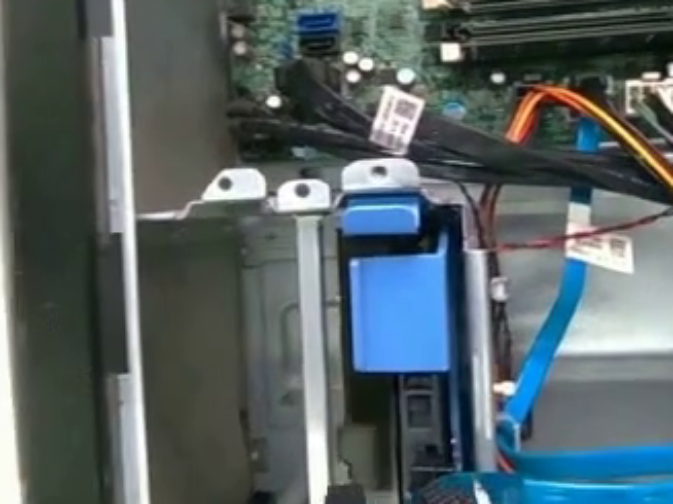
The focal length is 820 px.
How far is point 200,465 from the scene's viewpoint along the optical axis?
276 millimetres

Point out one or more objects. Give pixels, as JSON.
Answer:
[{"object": "coiled blue cable", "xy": [612, 484]}]

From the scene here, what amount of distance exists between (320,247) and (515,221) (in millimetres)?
159

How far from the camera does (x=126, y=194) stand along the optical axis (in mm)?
184

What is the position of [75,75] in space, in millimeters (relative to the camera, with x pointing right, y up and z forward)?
(-57, 39, 178)

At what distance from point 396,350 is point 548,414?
173 millimetres

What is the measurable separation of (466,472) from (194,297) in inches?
4.92

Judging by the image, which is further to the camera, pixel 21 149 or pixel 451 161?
pixel 451 161

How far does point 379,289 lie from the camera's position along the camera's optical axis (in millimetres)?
184

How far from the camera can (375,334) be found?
7.30 inches

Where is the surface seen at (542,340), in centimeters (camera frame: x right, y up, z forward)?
(6.6, -2.8, 26.5)

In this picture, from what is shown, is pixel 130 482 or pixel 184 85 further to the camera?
pixel 184 85

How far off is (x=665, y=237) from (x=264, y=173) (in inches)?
6.46

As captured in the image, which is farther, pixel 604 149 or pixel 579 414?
pixel 579 414

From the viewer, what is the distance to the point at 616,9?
0.295m

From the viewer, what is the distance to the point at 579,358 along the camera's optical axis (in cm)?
33.3

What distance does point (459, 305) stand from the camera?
0.638 ft

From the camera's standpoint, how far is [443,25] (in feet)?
0.994
